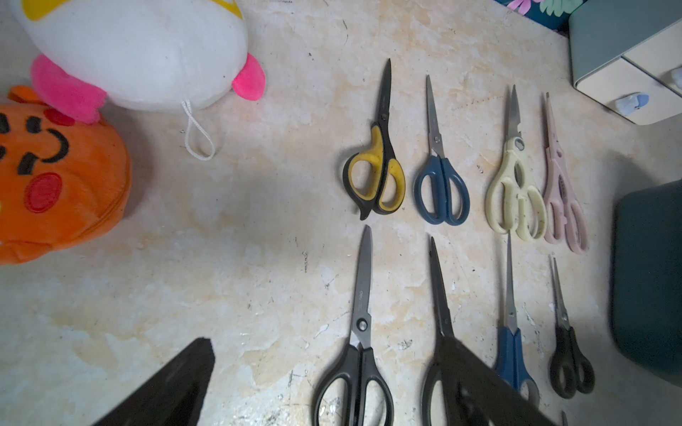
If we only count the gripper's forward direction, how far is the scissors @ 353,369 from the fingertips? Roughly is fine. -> About 6 cm along the axis.
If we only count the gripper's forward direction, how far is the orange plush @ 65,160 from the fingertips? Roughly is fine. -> About 7 cm along the axis.
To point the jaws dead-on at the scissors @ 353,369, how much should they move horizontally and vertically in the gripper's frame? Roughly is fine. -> In the gripper's own frame, pointing the fingers straight at the scissors @ 353,369 calls for a shift of 2 cm to the right and 10 cm down.
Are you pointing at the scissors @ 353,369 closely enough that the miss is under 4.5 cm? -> no
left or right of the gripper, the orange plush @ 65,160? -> Pretty sure it's left.
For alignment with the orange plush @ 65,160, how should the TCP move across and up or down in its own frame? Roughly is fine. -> It's 14 cm to the left and 5 cm up in the gripper's frame.
